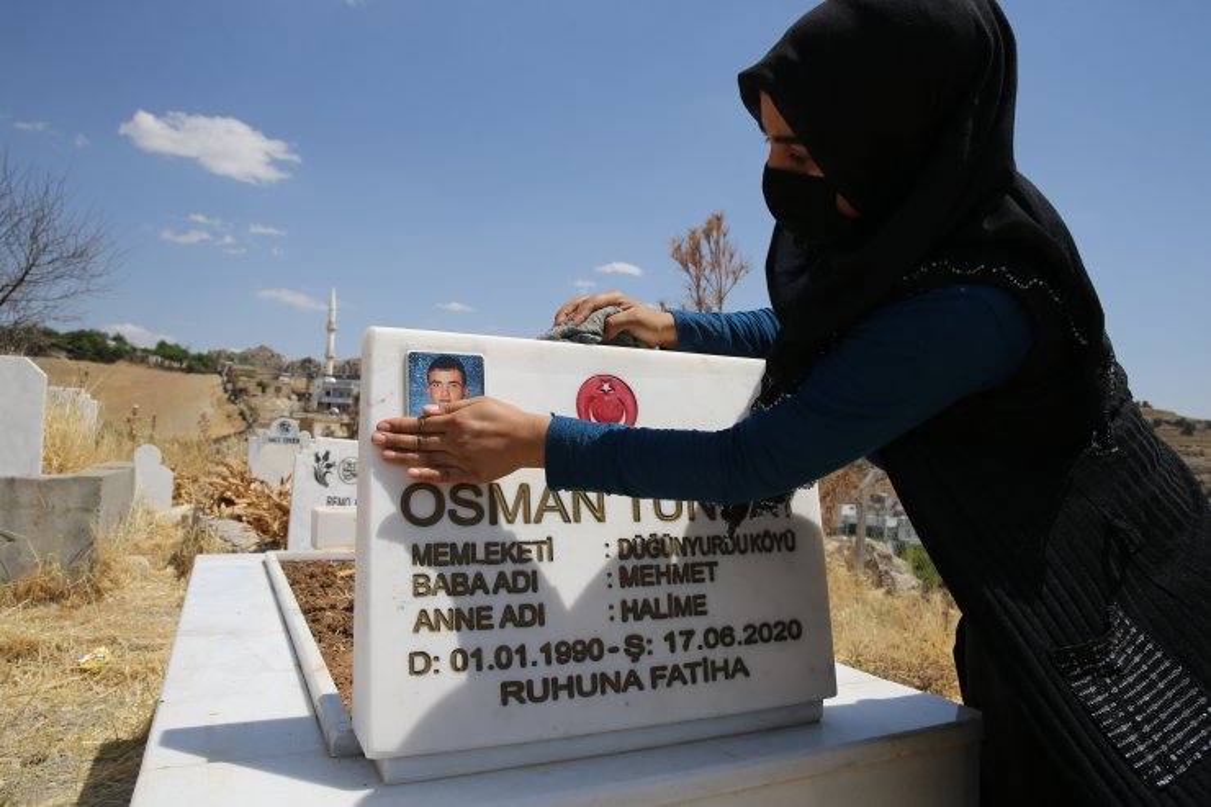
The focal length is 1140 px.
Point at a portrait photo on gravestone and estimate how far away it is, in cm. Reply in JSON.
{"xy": [442, 378], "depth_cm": 131.9}
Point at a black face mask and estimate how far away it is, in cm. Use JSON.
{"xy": [807, 207], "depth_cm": 123.6}
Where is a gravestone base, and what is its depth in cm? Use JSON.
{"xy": [589, 743], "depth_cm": 133.1}
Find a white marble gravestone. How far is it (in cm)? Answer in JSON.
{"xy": [573, 581], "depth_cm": 136.8}
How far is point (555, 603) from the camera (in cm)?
134.7
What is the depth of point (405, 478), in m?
1.29
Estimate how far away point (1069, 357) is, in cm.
114.3
